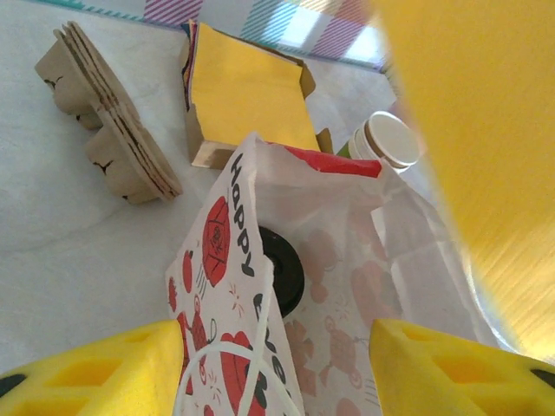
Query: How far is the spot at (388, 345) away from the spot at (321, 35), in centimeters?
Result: 74.6
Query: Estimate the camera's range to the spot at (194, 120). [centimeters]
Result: 44.7
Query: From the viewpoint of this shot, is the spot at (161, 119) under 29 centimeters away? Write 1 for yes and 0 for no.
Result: 0
